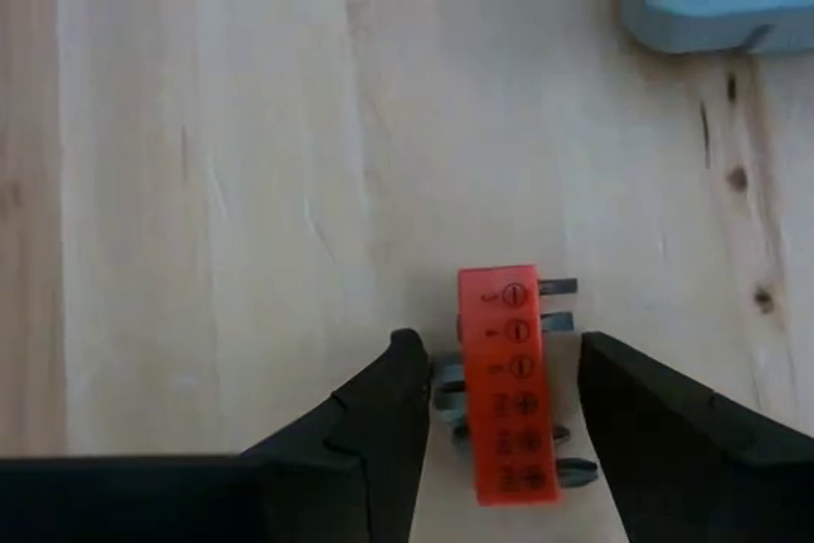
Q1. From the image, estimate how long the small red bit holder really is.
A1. I'd say 0.046 m.

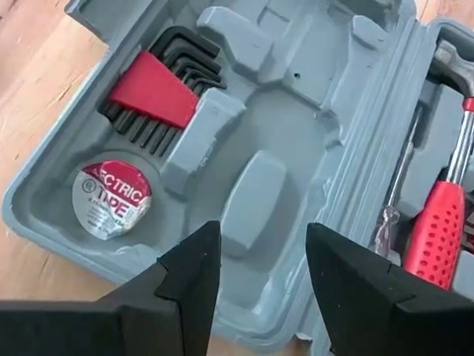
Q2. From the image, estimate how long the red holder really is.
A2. I'd say 0.036 m.

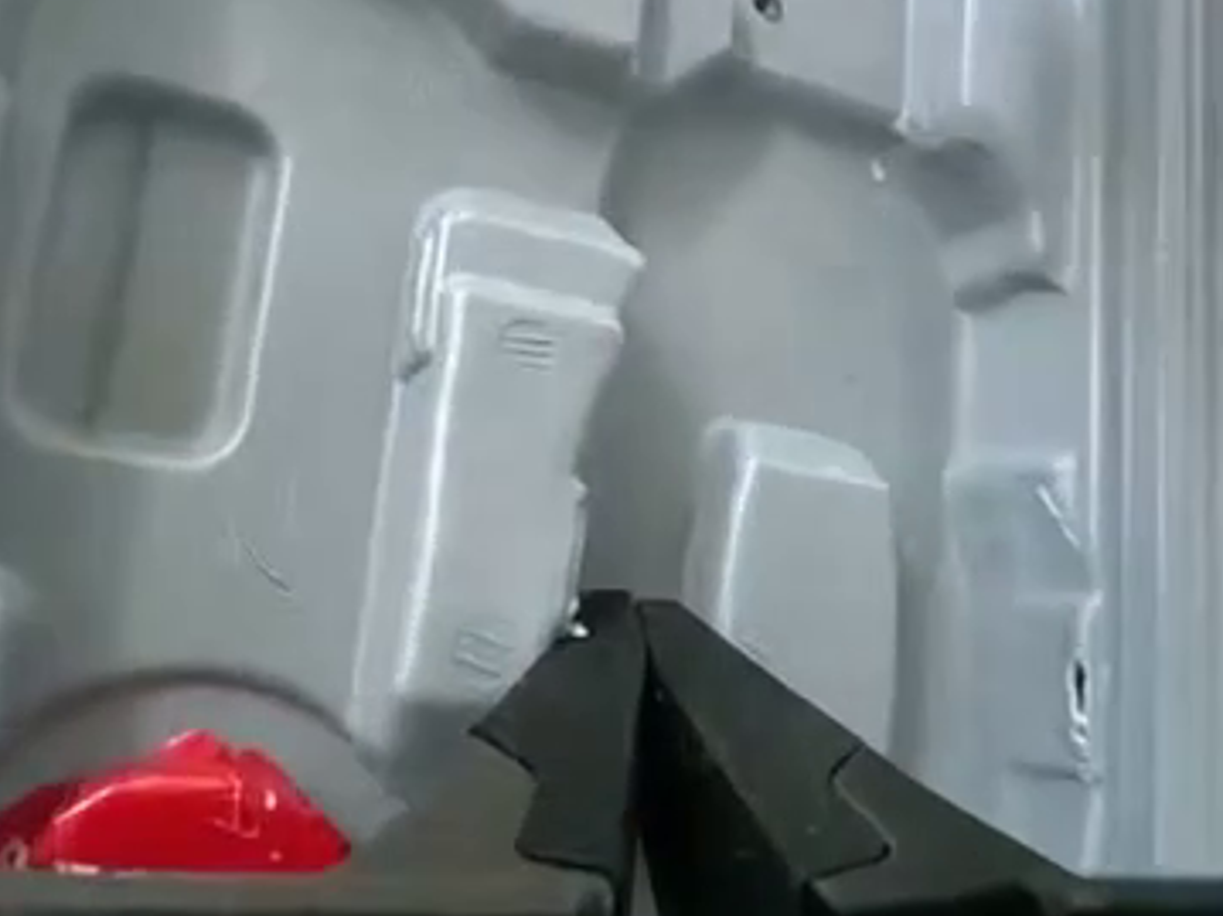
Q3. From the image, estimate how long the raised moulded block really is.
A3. I'd say 0.048 m.

